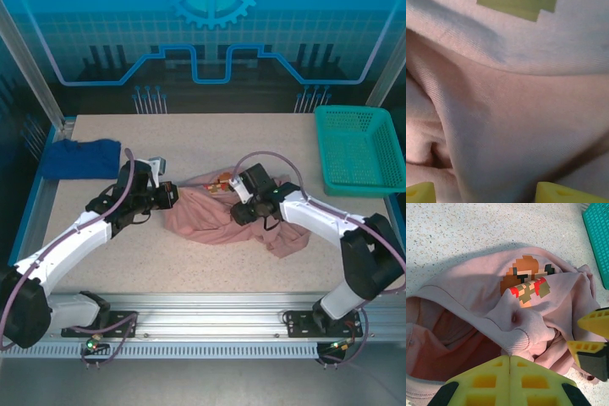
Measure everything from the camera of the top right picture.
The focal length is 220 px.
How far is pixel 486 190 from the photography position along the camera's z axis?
0.330 feet

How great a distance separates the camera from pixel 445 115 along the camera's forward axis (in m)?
0.092

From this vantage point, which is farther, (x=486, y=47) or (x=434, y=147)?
(x=434, y=147)

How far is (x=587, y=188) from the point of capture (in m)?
0.104

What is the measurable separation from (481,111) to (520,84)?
0.92 inches

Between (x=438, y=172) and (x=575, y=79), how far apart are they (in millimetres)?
90

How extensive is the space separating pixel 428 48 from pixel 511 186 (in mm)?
77

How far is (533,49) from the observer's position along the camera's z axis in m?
0.101

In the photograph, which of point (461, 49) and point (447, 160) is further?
point (447, 160)

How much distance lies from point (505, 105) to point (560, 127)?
0.028m

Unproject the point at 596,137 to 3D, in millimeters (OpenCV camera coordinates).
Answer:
(43, 18, 109)

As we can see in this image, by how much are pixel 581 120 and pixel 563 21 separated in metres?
0.048

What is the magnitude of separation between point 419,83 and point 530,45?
0.174ft

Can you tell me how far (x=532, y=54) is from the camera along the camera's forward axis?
10.0 centimetres

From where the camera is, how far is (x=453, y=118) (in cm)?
9.3

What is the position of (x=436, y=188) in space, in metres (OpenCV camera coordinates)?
(-0.040, 0.049, 0.115)

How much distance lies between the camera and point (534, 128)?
105 mm

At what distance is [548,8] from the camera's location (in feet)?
0.350

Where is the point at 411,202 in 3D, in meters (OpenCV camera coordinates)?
(-0.032, 0.034, 0.067)

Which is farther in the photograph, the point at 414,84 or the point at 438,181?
the point at 438,181

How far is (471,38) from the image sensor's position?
0.305 feet
